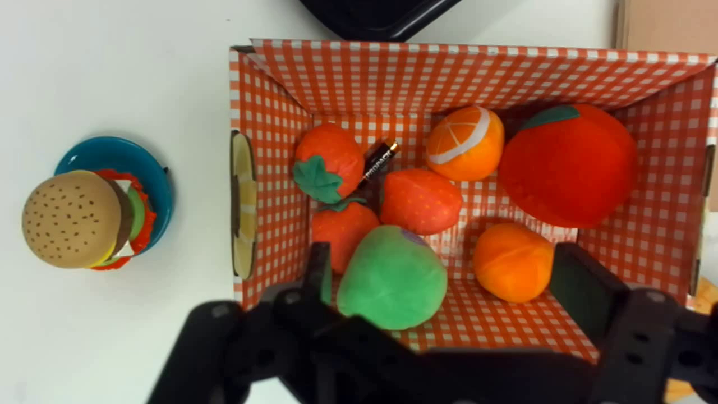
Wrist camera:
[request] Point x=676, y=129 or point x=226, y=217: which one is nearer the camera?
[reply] I'd say point x=676, y=129.
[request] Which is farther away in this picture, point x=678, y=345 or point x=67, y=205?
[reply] Farther: point x=67, y=205
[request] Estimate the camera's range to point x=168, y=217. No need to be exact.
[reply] 0.33 meters.
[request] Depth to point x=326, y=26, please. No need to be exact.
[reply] That's 0.29 meters.
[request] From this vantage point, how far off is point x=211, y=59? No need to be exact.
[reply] It's roughly 0.32 meters from the lens.
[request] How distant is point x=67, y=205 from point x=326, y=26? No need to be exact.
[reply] Close to 0.21 meters.
